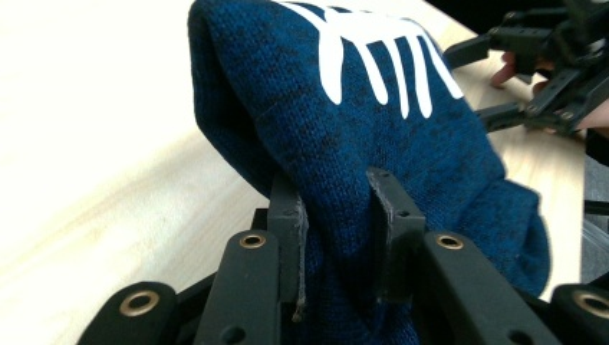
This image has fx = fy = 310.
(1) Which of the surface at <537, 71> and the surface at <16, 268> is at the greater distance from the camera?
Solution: surface at <537, 71>
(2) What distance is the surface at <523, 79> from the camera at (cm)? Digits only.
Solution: 35
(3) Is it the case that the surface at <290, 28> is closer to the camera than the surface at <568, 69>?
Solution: yep
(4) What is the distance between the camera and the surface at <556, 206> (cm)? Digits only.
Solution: 26
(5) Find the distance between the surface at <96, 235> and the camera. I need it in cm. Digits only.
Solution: 15
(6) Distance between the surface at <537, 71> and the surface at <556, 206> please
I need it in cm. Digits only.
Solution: 15
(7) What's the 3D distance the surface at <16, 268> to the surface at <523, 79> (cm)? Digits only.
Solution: 45
